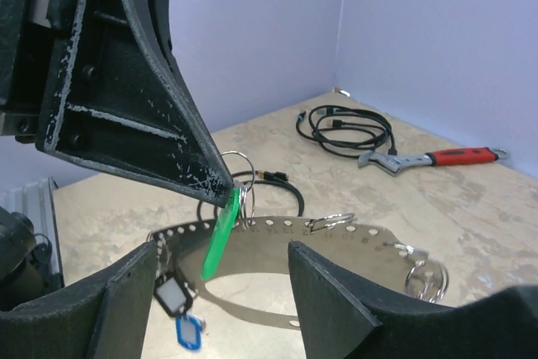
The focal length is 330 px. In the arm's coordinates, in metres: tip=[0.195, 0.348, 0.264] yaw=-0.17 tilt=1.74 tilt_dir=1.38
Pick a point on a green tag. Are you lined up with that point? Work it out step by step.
Green tag: at (224, 224)
Spot straight below the gripper: (223, 245)
Error right in the image ~ 0.001 m
Error up in the image ~ 0.007 m
Image right, in the arm's axes = (cos(yaw), sin(yaw)) = (cos(-0.17), sin(-0.17)) = (0.986, -0.169)
Image up, in the arm's axes = (-sin(yaw), cos(yaw)) = (0.169, 0.986)
Move = error right * image right + error up * image up = 0.001 * (0.986, -0.169) + 0.007 * (0.169, 0.986) = (0.002, 0.007) m
New position = tip + move = (0.195, 0.348) + (0.002, 0.007) = (0.197, 0.355) m
Length of the move = sqrt(0.002**2 + 0.007**2) = 0.007 m
Lined up (within 0.02 m)? 0.007 < 0.02, so yes
